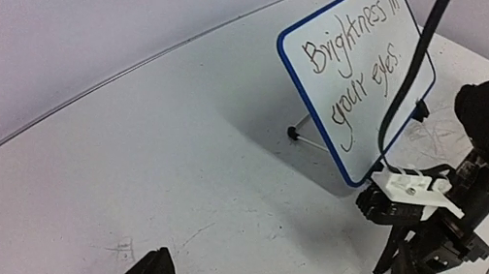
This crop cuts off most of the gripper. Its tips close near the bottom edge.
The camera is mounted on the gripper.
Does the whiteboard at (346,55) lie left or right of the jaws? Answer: Right, as far as I can tell.
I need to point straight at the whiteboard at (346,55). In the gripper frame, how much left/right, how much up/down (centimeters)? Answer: Move 7.5 centimeters right and 3.3 centimeters down.
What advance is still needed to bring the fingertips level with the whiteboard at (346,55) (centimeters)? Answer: Something like 31.9 centimeters.
